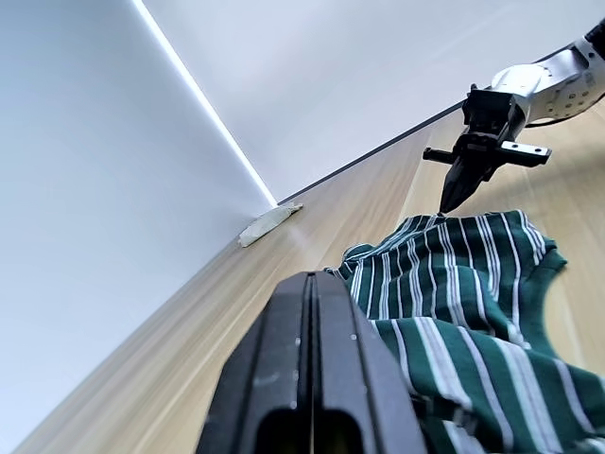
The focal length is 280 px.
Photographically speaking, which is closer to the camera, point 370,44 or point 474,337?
point 474,337

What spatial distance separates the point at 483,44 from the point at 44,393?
123.0cm

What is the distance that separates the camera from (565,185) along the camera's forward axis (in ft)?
0.94

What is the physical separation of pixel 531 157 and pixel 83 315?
2.701 feet

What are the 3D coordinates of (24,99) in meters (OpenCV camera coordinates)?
(-0.634, -0.325, 0.630)

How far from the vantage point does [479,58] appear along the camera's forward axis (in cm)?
72.1

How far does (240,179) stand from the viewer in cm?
107.4

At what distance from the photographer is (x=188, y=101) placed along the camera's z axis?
97.2 centimetres

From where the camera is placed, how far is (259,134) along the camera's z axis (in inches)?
40.92

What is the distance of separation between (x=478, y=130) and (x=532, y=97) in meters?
0.06

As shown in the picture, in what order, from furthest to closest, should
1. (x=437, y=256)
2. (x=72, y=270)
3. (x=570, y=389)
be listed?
(x=72, y=270), (x=437, y=256), (x=570, y=389)

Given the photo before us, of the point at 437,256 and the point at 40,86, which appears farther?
the point at 40,86

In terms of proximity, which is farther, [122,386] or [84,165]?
[84,165]

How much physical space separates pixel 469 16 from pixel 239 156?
0.80 meters

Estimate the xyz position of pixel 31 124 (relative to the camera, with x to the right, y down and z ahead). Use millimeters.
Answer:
(-619, -270, 636)

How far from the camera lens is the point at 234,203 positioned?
3.378 ft

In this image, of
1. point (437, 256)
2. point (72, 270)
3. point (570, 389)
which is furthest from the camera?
point (72, 270)

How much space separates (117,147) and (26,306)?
44.2 centimetres

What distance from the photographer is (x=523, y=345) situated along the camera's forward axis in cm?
17.5

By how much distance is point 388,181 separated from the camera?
1.938ft

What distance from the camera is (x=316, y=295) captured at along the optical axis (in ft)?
0.25

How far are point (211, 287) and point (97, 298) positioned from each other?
0.26 metres

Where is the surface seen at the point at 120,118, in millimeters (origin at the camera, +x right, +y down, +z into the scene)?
(-514, -348, 794)
